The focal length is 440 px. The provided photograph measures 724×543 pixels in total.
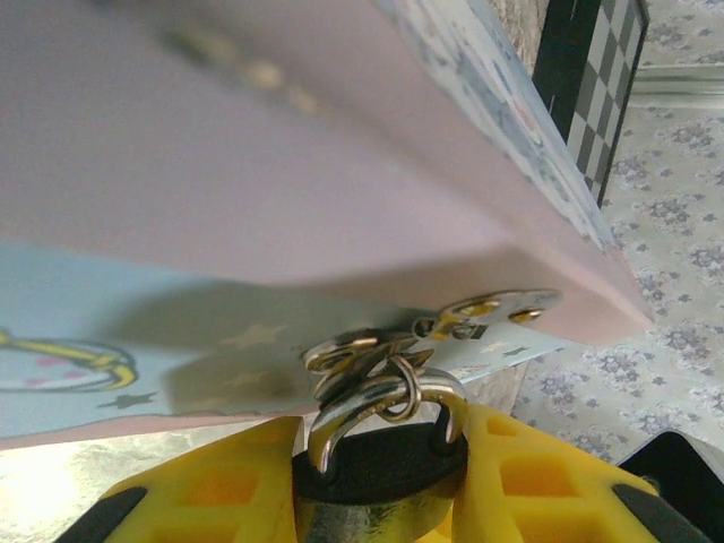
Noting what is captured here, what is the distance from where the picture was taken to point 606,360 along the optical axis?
0.566 metres

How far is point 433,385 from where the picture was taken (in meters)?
0.073

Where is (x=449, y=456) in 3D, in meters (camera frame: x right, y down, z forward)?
(0.015, 0.031, 0.073)

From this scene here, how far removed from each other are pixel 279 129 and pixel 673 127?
2.443 feet

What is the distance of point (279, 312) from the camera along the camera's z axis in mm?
57

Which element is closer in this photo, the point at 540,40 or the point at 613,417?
the point at 540,40

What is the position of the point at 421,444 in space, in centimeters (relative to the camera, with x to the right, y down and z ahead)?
(1.1, 3.0, 7.7)

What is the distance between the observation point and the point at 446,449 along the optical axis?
0.074 meters

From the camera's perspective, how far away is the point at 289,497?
64 millimetres

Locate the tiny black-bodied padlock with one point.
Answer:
[379, 466]

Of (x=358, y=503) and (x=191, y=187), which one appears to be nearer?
(x=191, y=187)

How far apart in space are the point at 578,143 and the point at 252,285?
1.218ft

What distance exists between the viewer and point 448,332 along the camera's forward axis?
7.8cm

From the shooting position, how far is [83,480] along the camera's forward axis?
15.0 centimetres

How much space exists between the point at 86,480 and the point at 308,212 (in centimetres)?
16.0

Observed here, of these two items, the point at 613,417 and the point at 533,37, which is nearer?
the point at 533,37

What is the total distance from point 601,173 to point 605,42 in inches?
4.96

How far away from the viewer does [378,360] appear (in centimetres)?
7.3
